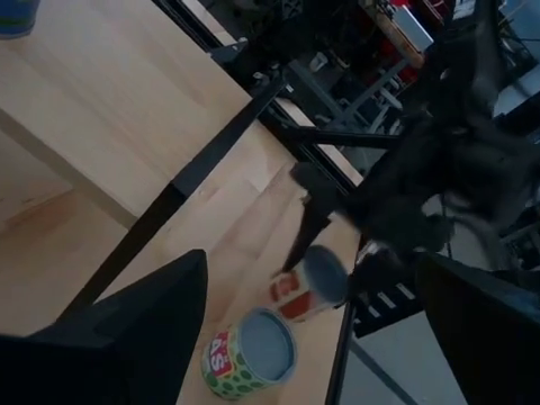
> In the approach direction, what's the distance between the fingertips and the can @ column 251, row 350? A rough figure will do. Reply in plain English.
For the fingertips to be even with the can @ column 251, row 350, the arm must advance 6 in.
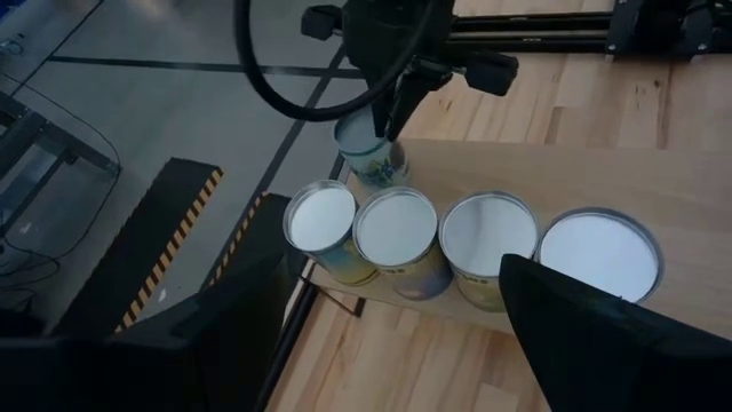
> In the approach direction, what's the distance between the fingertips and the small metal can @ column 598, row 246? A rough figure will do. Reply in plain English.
For the fingertips to be even with the small metal can @ column 598, row 246, the arm must advance 5 in.
